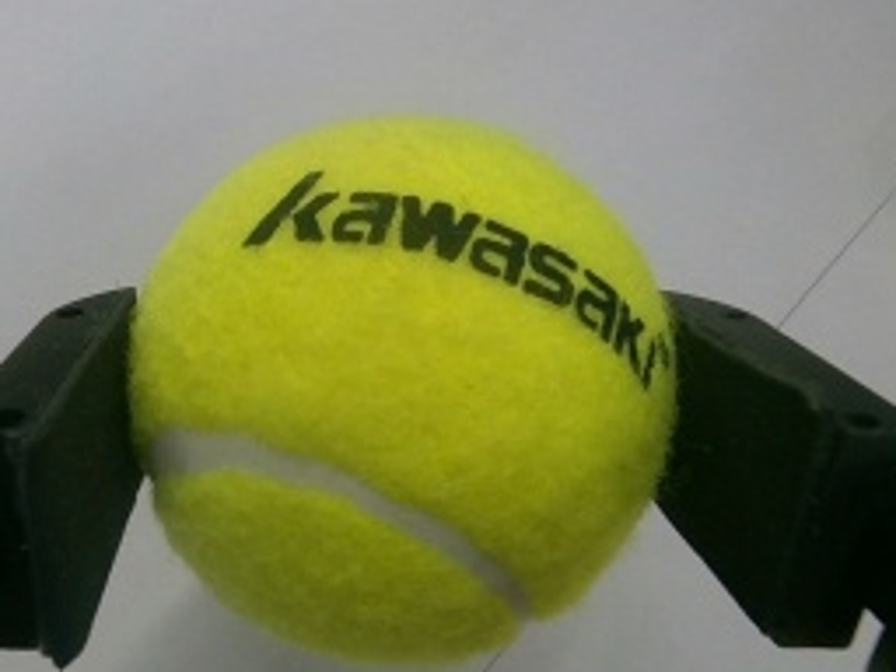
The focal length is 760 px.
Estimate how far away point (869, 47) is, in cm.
23.1
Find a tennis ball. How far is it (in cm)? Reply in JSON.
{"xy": [400, 330], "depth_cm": 7.8}
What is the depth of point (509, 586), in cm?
8.3
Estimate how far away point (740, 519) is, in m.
0.090
